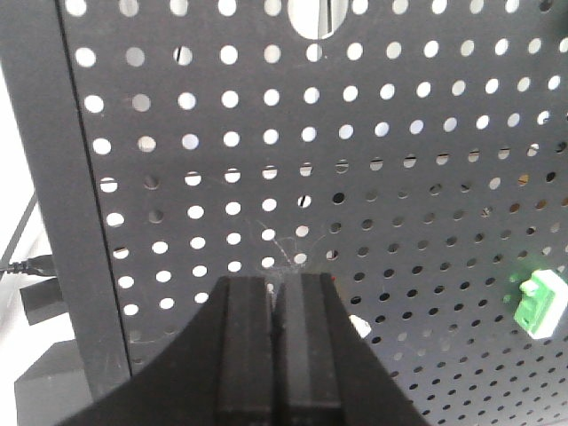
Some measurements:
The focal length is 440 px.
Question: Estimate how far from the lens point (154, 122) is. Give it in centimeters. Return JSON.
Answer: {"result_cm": 16.4}

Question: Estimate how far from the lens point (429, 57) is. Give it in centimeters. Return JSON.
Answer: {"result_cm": 17.5}

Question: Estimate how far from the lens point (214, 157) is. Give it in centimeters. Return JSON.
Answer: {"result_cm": 17.5}

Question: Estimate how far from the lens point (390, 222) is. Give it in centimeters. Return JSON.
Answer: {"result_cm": 20.9}

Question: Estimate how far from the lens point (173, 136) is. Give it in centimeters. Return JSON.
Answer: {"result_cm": 16.8}

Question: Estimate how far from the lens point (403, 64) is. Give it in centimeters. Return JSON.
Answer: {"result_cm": 17.4}

